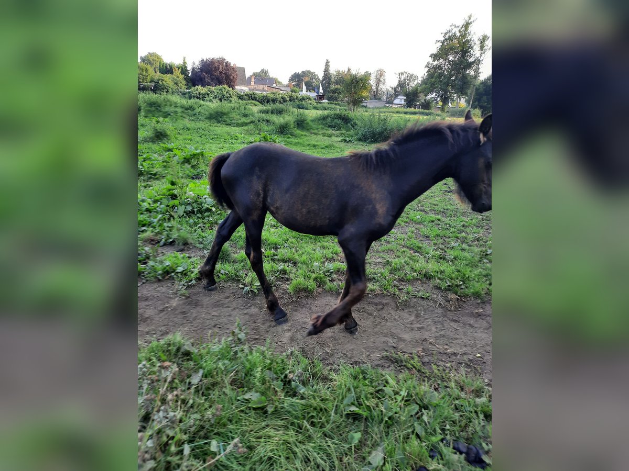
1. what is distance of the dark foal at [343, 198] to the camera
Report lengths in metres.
1.926 m.
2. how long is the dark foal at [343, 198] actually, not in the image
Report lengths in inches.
61.0 in.
